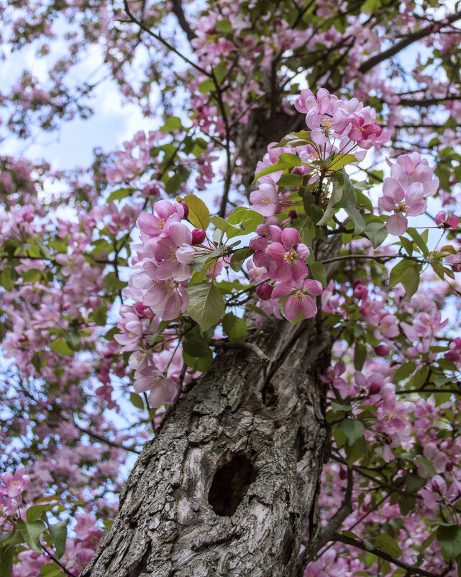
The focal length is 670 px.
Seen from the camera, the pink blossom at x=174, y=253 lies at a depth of 51 centimetres.
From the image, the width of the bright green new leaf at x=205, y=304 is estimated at 3 centimetres.
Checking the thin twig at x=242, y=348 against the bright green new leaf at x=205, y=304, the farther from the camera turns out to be the thin twig.
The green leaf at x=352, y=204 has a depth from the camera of 52 centimetres.
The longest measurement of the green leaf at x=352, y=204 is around 6 centimetres.
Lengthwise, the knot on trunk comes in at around 6 centimetres.
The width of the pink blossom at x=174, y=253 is 4 centimetres.
